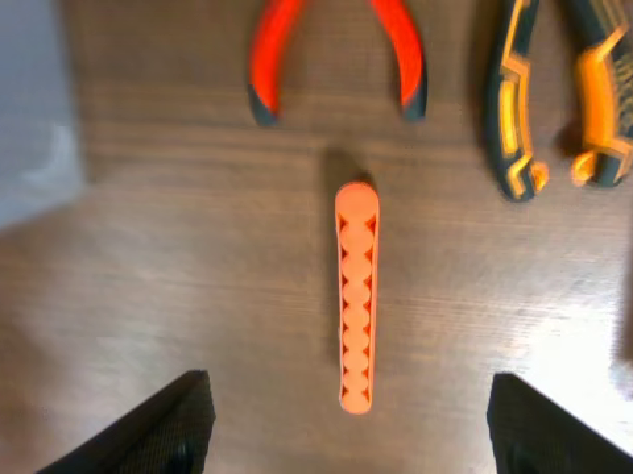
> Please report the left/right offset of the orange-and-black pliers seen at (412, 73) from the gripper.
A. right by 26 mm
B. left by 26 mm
A
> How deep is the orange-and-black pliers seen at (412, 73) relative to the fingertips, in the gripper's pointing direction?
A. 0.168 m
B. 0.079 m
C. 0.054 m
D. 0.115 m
D
